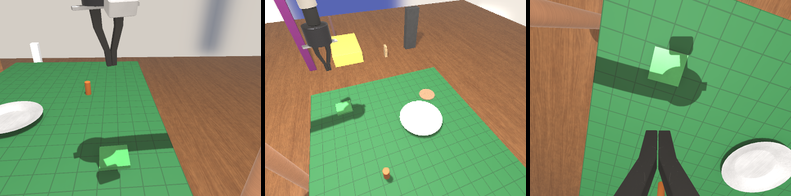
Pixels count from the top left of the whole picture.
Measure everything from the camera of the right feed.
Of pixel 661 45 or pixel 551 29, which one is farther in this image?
pixel 551 29

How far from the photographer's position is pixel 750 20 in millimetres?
300

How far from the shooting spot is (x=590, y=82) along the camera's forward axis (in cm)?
139.2

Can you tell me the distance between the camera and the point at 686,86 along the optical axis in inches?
14.34

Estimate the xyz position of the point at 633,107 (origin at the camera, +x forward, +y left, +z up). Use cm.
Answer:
(39.8, 7.2, -2.6)

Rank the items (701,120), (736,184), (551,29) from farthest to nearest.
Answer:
(551,29)
(736,184)
(701,120)

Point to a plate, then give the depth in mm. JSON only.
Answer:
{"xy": [757, 167], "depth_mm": 451}

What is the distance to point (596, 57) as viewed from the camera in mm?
349

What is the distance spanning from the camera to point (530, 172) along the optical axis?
1.971m

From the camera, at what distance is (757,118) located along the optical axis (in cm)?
38.8

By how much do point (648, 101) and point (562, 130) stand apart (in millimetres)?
1678

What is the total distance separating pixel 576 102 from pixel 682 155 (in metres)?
1.385

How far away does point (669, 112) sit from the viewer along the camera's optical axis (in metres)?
0.398

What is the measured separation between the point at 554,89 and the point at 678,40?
5.091 ft

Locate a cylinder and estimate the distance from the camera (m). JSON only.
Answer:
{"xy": [660, 189], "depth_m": 0.482}

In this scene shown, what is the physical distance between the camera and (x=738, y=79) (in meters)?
0.350

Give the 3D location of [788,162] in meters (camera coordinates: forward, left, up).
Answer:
(0.423, -0.365, -0.184)

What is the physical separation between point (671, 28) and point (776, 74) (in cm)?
26.2

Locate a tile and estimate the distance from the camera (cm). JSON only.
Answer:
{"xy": [667, 66], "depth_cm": 33.8}

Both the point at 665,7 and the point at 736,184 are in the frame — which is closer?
the point at 665,7
